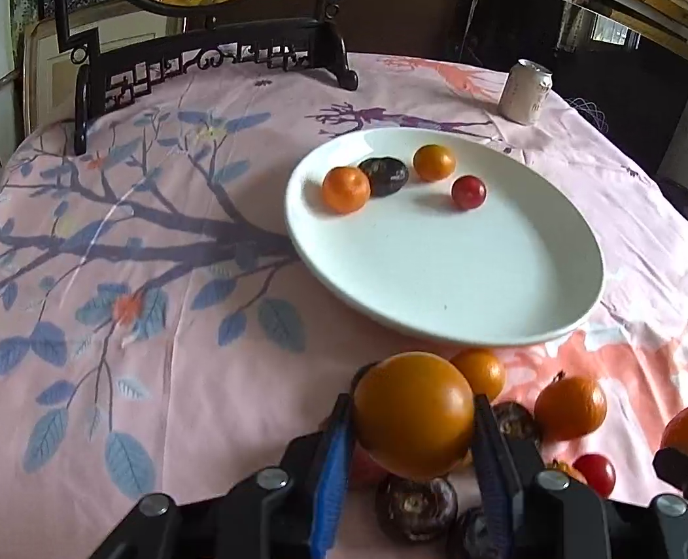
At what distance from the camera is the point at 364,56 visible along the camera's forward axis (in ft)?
2.126

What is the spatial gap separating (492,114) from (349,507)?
1.767 ft

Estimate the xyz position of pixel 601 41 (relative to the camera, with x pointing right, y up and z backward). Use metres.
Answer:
(0.807, 0.821, -0.960)

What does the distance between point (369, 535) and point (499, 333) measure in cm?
15.4

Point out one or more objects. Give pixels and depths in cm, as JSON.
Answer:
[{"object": "smooth orange fruit", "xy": [414, 413], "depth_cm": 9.8}]

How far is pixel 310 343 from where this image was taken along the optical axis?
0.244 meters

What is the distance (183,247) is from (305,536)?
0.268 metres

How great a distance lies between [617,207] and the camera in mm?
389

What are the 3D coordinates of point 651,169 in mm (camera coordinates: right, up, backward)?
(1225, 478, -1241)

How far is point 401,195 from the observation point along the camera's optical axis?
343 millimetres

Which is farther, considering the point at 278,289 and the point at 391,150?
the point at 391,150

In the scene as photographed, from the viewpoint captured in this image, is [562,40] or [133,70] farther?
[562,40]

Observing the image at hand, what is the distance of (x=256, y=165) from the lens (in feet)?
1.200

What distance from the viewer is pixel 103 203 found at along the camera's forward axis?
326mm

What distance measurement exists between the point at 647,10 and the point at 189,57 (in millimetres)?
1553

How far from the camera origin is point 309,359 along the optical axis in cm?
23.7

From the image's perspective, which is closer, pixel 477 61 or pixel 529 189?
pixel 529 189

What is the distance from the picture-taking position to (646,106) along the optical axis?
3.540ft
